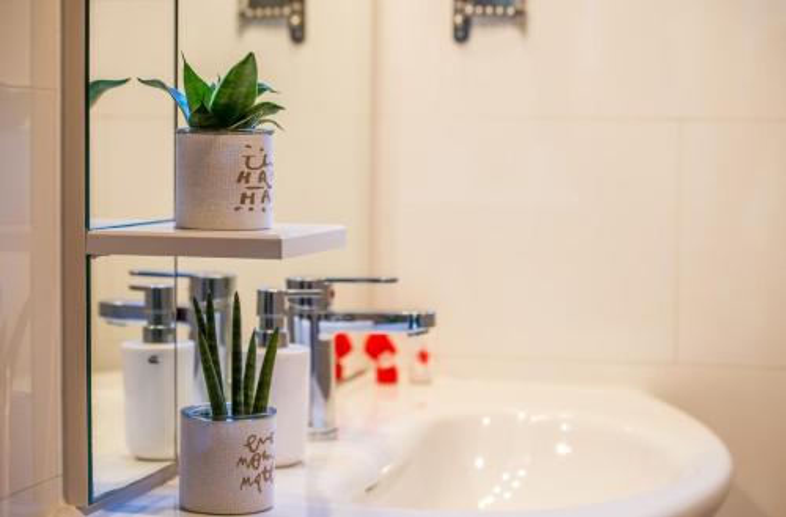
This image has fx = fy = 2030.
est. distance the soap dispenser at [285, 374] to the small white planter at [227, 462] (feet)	0.7
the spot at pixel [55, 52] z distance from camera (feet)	5.3
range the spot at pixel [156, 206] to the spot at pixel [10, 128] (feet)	0.7
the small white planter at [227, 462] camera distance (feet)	5.4
